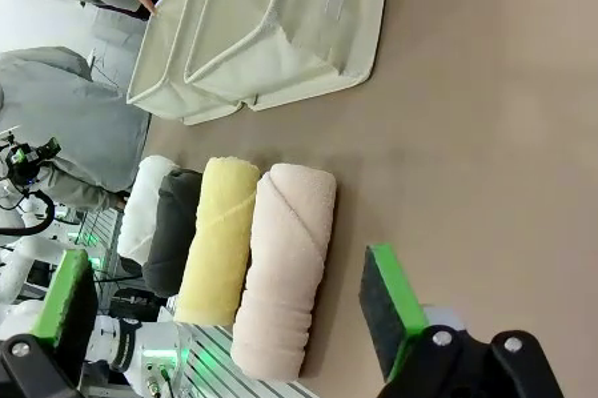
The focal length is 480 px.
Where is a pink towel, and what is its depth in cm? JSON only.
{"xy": [295, 202], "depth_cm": 45.8}
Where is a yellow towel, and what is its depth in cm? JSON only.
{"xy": [212, 285], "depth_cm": 57.8}
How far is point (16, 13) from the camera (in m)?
4.511
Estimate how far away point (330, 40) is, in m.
0.482
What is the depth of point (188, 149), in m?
0.952
